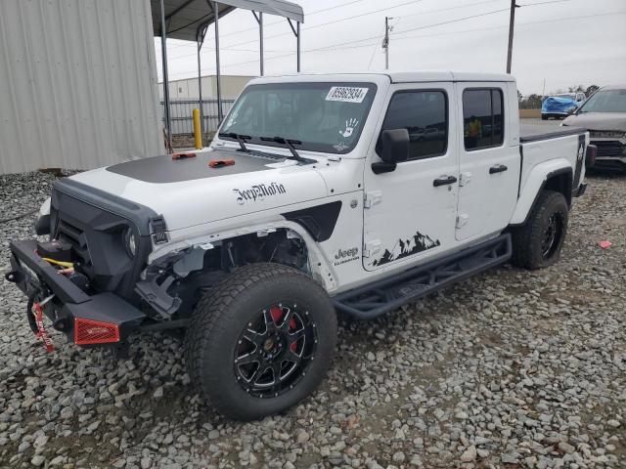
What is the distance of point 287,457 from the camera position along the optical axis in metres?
2.58

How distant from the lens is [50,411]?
2.92 meters

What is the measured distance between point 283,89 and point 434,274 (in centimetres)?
190

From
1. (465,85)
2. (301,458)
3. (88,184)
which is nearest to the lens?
(301,458)

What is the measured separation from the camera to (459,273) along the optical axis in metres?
4.13

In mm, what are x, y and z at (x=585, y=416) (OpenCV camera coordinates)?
(1606, 1075, 2902)

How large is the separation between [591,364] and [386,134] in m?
2.18

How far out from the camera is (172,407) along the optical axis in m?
2.96

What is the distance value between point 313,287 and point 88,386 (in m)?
1.62

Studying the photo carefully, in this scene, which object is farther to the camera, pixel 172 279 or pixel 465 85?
pixel 465 85

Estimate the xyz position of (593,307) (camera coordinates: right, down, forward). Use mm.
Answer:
(2483, 646, 4363)

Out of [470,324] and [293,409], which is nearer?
[293,409]

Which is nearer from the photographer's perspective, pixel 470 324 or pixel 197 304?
pixel 197 304

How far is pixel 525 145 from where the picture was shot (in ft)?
14.9

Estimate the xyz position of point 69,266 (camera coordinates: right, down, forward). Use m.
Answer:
(-1.37, 0.18, 2.78)

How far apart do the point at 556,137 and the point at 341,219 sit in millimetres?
3109

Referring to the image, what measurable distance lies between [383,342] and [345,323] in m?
0.38

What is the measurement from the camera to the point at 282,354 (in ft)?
9.28

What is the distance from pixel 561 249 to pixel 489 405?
11.5 ft

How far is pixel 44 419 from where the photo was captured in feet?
9.39

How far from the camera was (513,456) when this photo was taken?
2586mm

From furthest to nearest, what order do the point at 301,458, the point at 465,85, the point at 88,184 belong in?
the point at 465,85, the point at 88,184, the point at 301,458

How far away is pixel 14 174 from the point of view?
834cm
